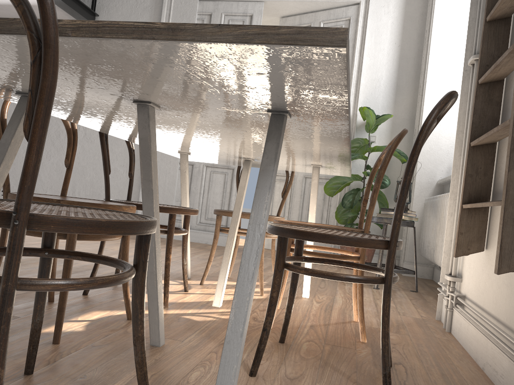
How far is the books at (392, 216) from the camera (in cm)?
341.7
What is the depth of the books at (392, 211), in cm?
340.4
